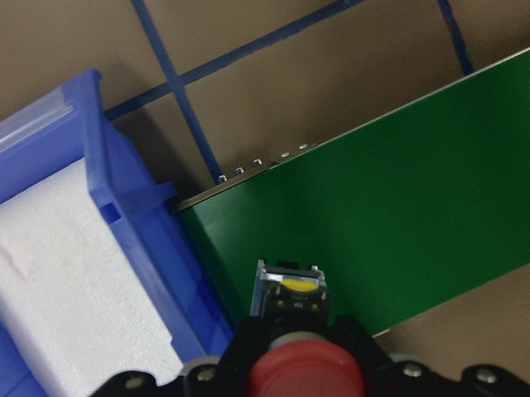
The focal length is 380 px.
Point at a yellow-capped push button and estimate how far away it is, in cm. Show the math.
Location: (296, 285)
Edge pixels: (281, 283), (317, 288)
Size in the image = sqrt((317 - 281)^2 + (288 - 283)^2) = 36 px
Real size ≈ 1.5 cm
Distance = focal length * real size / size in the image = 380 * 1.5 / 36 = 15.8 cm
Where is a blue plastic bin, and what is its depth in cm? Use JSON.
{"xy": [63, 128], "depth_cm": 27.7}
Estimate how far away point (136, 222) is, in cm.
21.7
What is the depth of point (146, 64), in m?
0.334
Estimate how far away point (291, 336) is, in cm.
13.4
